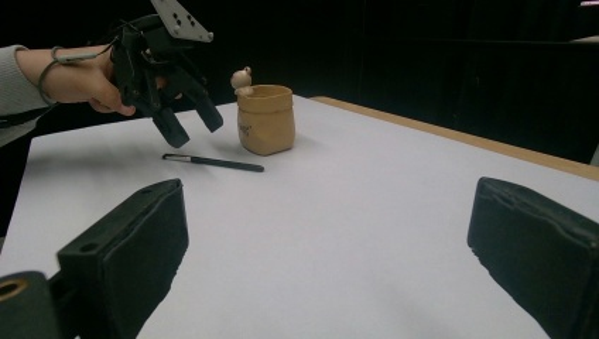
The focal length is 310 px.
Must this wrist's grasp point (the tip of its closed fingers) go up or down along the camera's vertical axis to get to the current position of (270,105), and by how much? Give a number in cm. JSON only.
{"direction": "up", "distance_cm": 8.5}

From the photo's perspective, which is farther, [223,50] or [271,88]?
[223,50]

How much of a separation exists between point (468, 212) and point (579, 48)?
0.95m

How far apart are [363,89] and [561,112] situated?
3.298 feet

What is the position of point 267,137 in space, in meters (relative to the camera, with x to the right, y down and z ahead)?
(-0.040, -0.040, 0.392)

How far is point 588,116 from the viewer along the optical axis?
4.970ft

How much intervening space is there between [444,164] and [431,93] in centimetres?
123.5

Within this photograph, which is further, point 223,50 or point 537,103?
point 537,103

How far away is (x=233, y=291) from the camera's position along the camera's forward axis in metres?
0.20

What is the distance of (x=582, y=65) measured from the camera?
1427mm

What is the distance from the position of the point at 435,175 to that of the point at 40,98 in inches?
17.70

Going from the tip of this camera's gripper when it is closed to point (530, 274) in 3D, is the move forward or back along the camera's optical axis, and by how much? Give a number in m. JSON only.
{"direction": "back", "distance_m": 0.042}

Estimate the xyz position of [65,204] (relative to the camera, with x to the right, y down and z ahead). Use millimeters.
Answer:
(-235, 35, 307)

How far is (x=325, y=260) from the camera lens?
0.23 metres

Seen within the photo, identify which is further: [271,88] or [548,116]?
[548,116]

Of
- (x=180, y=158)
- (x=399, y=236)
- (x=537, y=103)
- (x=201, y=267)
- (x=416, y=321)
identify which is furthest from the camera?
(x=537, y=103)

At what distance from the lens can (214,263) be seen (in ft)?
0.74

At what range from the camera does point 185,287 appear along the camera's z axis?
20.5cm

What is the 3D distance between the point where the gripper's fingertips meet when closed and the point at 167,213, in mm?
55

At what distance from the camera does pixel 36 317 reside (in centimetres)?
4.5

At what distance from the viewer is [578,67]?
1436 millimetres

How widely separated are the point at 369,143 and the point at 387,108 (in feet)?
3.97

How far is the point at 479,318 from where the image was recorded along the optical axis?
178mm

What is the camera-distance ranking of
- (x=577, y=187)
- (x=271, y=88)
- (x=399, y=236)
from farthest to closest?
(x=271, y=88) > (x=577, y=187) > (x=399, y=236)

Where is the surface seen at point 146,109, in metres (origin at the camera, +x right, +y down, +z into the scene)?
(-0.157, -0.062, 0.315)

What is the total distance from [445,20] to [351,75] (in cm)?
46.9

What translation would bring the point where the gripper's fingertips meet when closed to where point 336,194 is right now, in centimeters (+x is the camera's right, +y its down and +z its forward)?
(2.9, 1.8, 19.8)
